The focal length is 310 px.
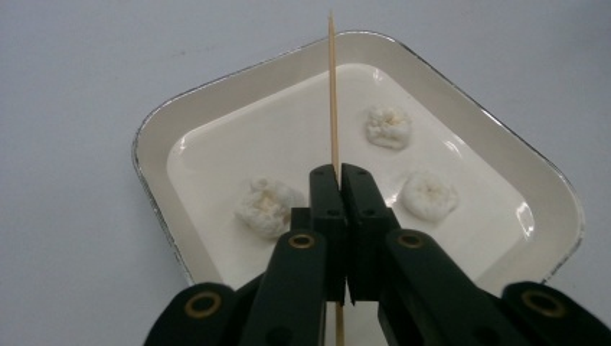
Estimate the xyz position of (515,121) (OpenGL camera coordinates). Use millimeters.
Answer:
(118, 29, -175)

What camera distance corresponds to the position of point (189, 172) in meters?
0.145

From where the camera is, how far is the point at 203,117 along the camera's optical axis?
0.513ft

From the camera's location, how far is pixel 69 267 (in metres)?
0.122

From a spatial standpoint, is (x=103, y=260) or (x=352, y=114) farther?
(x=352, y=114)

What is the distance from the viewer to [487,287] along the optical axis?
12.0 cm

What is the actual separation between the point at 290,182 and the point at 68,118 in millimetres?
121

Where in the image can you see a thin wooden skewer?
(332, 87)

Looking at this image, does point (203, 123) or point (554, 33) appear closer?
point (203, 123)

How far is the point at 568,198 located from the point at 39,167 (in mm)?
235

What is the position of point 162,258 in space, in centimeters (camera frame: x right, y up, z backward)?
(-5.8, -3.5, -12.6)

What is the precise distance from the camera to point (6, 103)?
0.538 ft

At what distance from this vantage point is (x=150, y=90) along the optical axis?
0.174 metres

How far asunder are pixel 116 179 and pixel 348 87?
12.8cm

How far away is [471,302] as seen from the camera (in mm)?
52

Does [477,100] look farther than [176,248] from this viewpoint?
Yes

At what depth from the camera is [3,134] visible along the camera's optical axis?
0.504 feet

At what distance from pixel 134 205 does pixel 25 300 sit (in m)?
0.049
